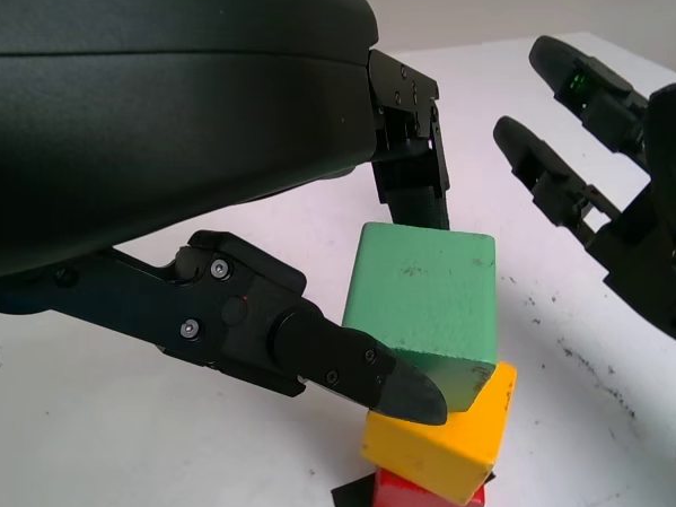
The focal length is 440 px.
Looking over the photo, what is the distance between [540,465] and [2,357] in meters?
0.316

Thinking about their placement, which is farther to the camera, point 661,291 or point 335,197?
point 335,197

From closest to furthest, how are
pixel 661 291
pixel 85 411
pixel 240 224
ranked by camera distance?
pixel 661 291, pixel 85 411, pixel 240 224

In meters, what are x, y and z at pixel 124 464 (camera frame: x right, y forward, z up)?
(-0.111, 0.228, -0.110)

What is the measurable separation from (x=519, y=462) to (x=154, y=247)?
278 millimetres

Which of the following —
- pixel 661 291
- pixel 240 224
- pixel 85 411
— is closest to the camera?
pixel 661 291

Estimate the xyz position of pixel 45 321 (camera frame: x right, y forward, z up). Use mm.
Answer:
(-187, 280, -43)

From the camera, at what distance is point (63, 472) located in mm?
224

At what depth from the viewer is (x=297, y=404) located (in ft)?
0.827

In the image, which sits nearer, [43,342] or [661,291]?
[661,291]

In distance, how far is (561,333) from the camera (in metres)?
0.294

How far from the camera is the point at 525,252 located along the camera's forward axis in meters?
0.344

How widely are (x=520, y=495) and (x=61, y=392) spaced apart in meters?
0.259

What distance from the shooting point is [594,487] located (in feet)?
0.756

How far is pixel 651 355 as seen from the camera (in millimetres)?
286

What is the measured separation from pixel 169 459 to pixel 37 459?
68 millimetres

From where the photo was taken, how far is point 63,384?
25.4 centimetres

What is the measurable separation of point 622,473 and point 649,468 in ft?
0.054

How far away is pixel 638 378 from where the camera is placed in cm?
27.4

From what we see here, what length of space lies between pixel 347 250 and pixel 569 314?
16.3cm

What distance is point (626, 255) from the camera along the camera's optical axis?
194 millimetres

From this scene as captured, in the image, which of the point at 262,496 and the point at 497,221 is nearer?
the point at 262,496

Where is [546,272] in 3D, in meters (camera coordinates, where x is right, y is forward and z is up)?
(0.156, 0.330, -0.014)
